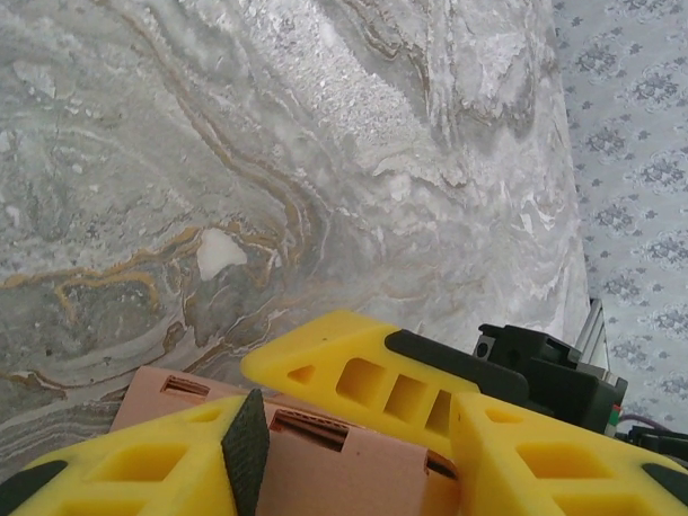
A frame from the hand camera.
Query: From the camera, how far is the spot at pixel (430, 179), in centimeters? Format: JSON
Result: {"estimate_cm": 29.2}
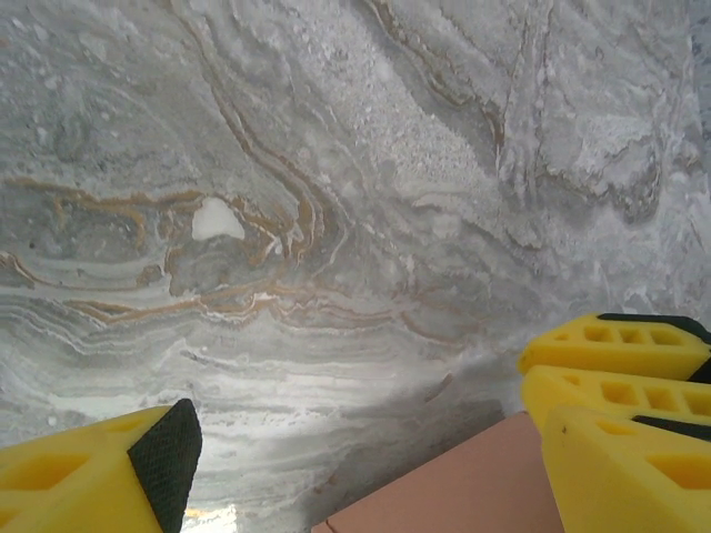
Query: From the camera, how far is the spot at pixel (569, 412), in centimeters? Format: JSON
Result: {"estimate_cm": 8.3}
